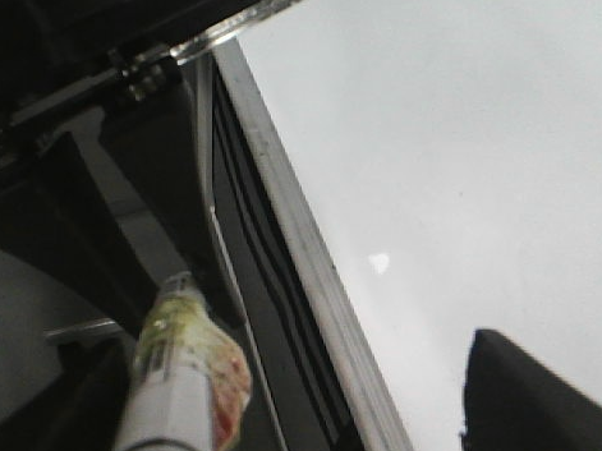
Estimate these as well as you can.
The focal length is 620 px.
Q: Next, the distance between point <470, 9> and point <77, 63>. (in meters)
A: 0.250 metres
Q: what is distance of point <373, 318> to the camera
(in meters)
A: 0.292 metres
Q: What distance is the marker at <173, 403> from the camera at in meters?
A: 0.092 metres
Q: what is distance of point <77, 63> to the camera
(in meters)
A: 0.132 metres
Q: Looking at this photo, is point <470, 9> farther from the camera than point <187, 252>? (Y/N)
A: Y
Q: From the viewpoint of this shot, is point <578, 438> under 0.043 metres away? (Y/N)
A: N
